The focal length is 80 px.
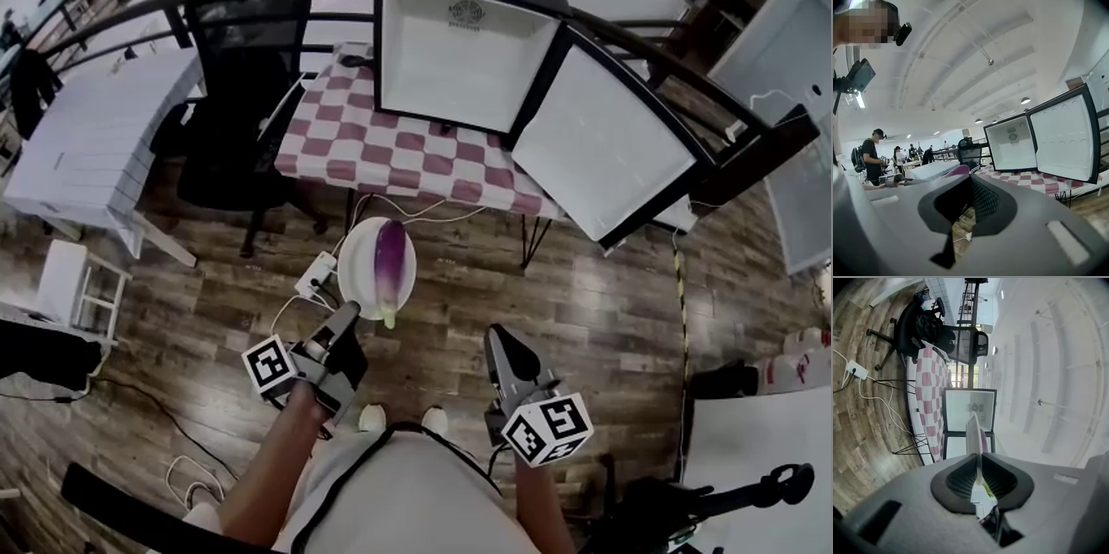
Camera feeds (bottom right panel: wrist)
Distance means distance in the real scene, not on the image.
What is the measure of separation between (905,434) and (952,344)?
147.3cm

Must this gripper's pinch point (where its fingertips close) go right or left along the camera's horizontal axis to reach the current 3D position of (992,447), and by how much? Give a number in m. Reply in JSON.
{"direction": "right", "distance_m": 0.183}

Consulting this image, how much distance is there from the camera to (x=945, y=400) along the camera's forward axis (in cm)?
71.3

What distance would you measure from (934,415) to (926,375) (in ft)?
0.945

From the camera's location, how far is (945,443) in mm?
687

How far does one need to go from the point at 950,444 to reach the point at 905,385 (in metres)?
1.105

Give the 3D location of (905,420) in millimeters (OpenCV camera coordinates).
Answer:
(-1060, 66, 1129)

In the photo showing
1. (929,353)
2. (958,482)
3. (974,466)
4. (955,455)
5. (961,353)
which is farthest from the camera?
(961,353)

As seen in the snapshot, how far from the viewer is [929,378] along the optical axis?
470 millimetres

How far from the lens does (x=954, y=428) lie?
0.838m

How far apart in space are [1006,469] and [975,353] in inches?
45.08

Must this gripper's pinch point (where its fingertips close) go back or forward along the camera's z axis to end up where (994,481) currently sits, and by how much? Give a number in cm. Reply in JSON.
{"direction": "back", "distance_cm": 3.2}

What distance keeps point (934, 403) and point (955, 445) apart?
0.395 metres

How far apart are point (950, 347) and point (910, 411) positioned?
1.111m

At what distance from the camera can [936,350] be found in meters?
0.490

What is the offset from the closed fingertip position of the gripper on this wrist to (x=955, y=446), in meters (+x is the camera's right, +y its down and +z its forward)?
(-0.156, 0.211, 0.580)

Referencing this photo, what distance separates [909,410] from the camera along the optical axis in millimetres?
1146

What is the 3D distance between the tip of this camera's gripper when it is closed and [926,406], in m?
0.524

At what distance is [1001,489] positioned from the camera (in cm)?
6.6

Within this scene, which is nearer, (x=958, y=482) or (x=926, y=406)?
(x=958, y=482)

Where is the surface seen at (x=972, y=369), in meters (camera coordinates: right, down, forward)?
(0.013, -0.641, 1.026)

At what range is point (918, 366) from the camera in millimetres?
429

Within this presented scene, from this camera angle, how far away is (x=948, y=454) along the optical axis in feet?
2.169

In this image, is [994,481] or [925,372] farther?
[925,372]

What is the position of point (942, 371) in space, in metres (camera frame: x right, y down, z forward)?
(-0.265, -0.411, 0.681)

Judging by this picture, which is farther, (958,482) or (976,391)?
(976,391)

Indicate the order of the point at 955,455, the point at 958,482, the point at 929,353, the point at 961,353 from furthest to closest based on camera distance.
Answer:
the point at 961,353 → the point at 955,455 → the point at 929,353 → the point at 958,482
